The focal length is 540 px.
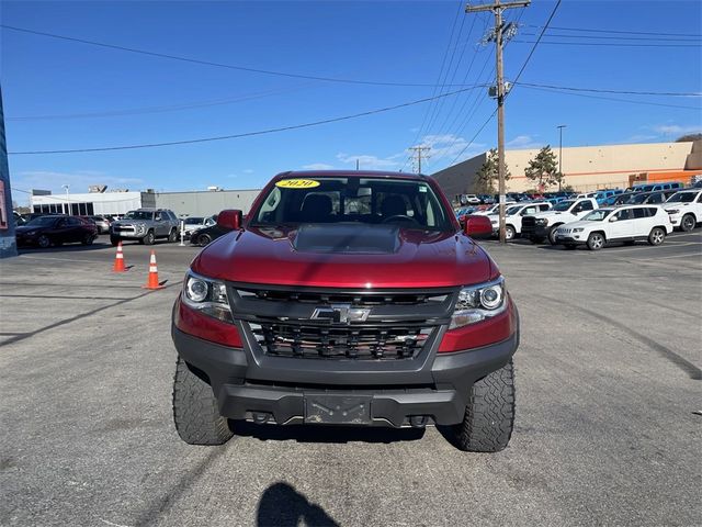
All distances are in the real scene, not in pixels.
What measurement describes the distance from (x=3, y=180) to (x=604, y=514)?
21.8 meters

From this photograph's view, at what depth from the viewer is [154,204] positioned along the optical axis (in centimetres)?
7044

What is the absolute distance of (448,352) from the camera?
2.88 metres

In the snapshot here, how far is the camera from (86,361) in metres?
5.80

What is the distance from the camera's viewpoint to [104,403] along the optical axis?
14.8 ft

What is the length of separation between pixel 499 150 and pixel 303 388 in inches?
1073

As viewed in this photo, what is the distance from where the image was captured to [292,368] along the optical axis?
2.80 metres

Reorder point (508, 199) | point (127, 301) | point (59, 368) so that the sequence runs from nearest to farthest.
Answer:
point (59, 368)
point (127, 301)
point (508, 199)

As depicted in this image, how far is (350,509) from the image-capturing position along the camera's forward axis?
2895mm

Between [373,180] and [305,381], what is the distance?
246 cm

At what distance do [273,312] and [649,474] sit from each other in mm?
2495

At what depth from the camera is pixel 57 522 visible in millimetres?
2760

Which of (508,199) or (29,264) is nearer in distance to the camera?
(29,264)

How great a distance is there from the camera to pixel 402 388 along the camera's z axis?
2.88m

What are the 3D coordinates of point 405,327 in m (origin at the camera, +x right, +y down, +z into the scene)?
(0.29, 0.34, 2.87)

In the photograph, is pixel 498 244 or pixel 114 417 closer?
pixel 114 417

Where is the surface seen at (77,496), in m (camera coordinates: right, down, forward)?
(-1.52, 1.29, 3.01)

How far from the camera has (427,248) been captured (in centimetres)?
337

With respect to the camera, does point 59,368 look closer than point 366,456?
No

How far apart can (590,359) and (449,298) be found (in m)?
3.68

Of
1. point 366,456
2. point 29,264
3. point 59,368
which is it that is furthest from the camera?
point 29,264

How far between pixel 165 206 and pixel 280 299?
2810 inches

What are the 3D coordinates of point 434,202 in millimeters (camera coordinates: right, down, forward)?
(711, -516, 4602)
